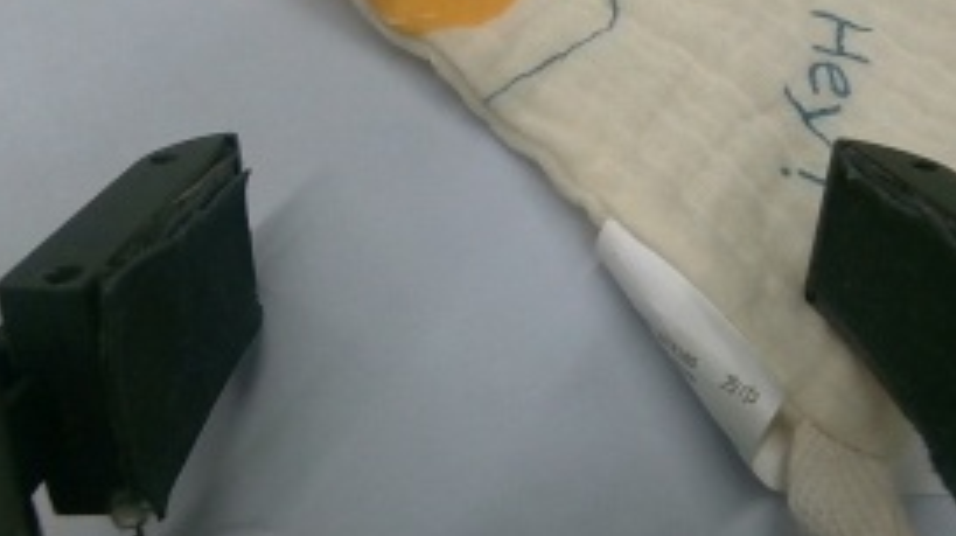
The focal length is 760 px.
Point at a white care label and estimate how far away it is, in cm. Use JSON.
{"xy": [688, 352], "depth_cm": 9.9}
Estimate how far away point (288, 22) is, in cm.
12.4
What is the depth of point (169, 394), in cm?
7.2
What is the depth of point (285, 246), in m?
0.107
